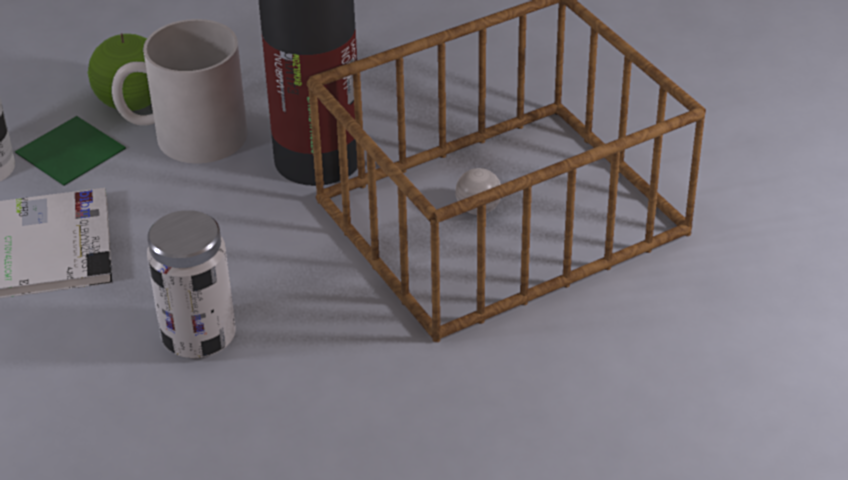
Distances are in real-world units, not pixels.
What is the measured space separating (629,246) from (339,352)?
0.29 meters

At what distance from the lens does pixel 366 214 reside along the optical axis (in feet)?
5.26

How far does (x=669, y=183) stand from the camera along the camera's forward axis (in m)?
1.63

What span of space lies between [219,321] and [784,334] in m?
0.49

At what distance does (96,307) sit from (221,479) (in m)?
0.24

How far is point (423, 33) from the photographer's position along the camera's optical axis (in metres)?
1.83

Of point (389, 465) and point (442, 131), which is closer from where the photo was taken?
point (389, 465)

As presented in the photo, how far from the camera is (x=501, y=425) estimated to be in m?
1.40

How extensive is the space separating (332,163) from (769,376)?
46.8 cm

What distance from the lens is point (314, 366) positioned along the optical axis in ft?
4.77

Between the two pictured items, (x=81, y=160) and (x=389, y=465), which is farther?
(x=81, y=160)

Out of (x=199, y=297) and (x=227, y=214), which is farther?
(x=227, y=214)

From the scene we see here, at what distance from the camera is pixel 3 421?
141.1 cm

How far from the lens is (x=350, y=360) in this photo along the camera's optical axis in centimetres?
145.8

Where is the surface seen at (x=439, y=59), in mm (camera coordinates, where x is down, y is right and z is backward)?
(-171, 15, -1589)

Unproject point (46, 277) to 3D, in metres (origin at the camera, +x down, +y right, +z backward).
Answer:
(0.034, -0.343, -1.527)

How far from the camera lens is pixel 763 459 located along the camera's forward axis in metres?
1.37
